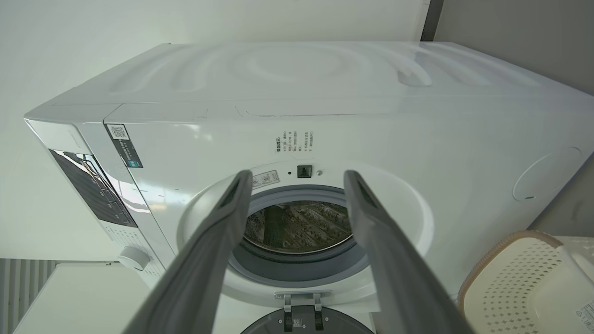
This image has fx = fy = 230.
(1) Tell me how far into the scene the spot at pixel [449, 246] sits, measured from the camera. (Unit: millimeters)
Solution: 467 millimeters, roughly.
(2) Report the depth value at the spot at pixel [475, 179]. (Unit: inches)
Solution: I'd say 14.0 inches.
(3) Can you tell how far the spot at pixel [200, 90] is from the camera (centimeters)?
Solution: That's 34.1 centimeters.
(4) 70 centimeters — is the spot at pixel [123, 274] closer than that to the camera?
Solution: no
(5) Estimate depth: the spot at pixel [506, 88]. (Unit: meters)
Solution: 0.355 meters.
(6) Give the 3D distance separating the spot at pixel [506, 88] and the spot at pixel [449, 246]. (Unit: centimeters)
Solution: About 30.8 centimeters, straight-line.
